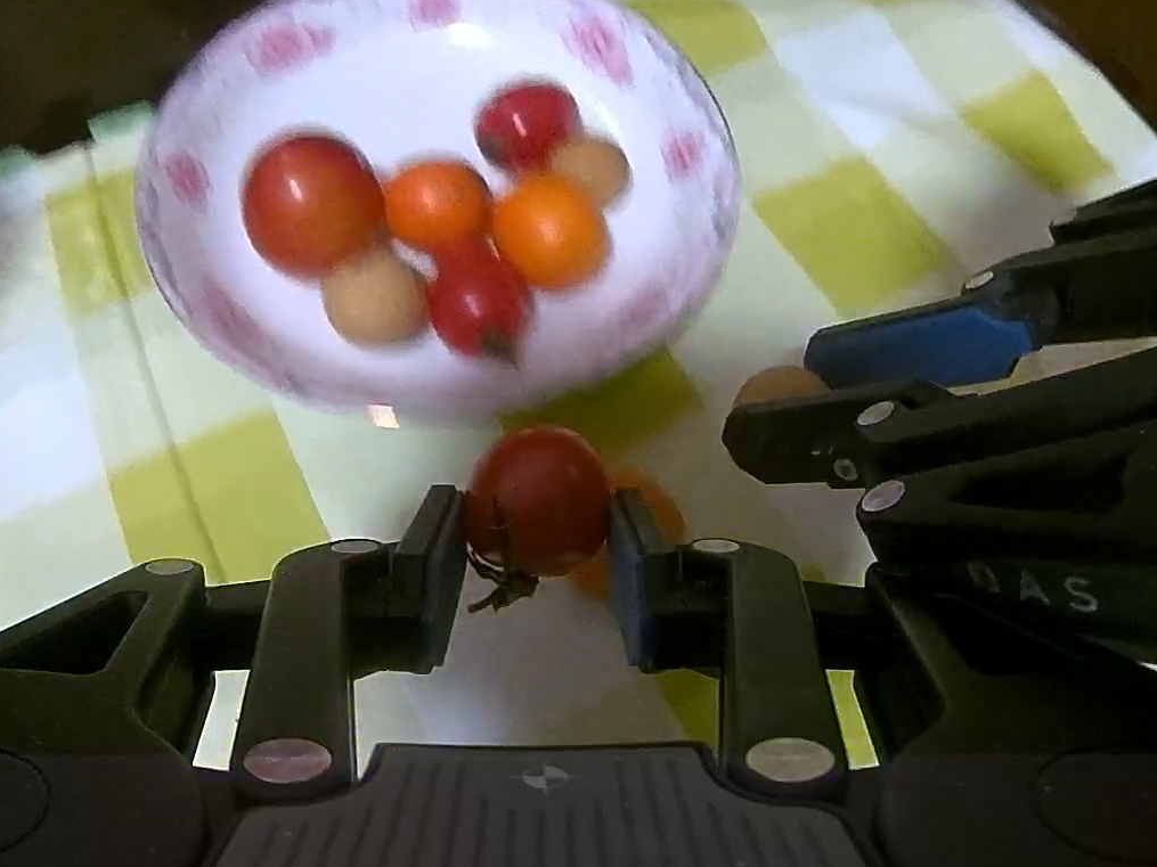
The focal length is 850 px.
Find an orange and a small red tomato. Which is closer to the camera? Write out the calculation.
Orange: at (548, 228), depth: about 24.1 cm
Small red tomato: at (523, 120), depth: about 26.6 cm
Depths: 24.1 < 26.6
Closer to the camera: orange
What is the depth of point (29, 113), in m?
0.28
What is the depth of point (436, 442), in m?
0.24
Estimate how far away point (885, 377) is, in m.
0.18
